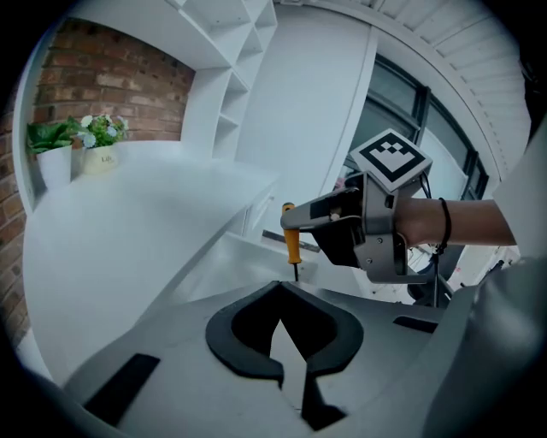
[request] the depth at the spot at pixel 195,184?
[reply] 11.1 in
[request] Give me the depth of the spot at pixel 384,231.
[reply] 3.9 in
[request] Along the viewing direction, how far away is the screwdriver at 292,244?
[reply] 7.3 in
